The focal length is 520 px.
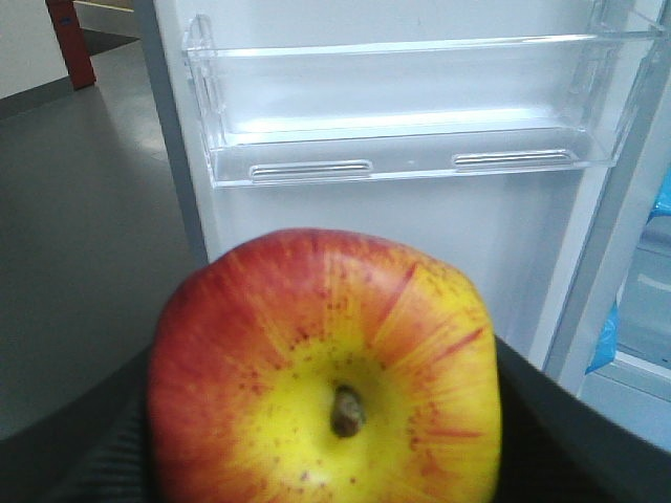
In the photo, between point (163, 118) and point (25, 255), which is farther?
point (25, 255)

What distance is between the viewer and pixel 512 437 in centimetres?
8.7

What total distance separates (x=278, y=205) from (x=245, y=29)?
0.498 feet

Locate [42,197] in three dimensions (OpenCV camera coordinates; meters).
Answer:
(-1.132, -0.156, 1.984)

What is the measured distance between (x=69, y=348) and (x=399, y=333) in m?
1.540

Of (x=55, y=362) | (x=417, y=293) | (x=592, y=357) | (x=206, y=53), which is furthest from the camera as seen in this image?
(x=55, y=362)

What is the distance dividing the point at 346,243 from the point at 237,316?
0.074ft

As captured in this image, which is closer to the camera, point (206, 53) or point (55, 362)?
point (206, 53)

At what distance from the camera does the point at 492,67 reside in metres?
0.397

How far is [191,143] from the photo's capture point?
0.378 m

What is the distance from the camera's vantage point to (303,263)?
0.286 feet

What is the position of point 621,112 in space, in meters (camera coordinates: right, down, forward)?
(0.208, -0.094, 0.390)

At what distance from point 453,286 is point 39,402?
1.463 metres

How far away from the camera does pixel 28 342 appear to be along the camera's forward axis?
1431mm

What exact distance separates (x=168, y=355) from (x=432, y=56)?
0.353 metres

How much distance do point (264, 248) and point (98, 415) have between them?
0.117ft

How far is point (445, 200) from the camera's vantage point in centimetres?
47.6

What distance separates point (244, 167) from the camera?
0.371m

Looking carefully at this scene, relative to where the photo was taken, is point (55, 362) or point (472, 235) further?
point (55, 362)

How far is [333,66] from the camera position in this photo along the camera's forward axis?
0.385 meters

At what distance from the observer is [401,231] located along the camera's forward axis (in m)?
0.493

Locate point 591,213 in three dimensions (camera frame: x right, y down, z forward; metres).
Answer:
(0.225, -0.023, 0.471)

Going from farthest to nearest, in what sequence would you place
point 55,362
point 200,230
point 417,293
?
1. point 55,362
2. point 200,230
3. point 417,293
